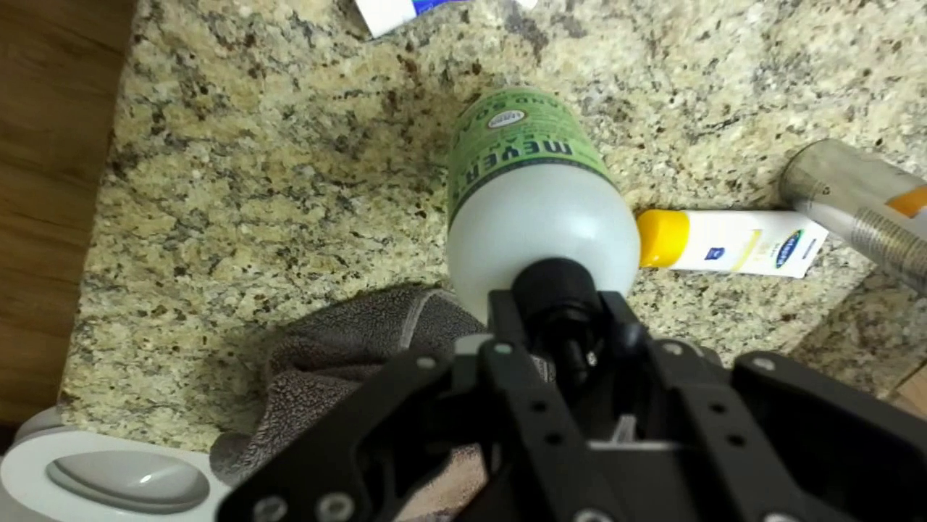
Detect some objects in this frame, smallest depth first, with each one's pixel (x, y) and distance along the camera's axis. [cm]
1. white plastic object: [525, 216], 16.9 cm
2. metal spray can: [878, 207], 30.8 cm
3. gray towel: [318, 359], 36.1 cm
4. white plastic object: [773, 242], 38.9 cm
5. white plastic object: [23, 475], 99.9 cm

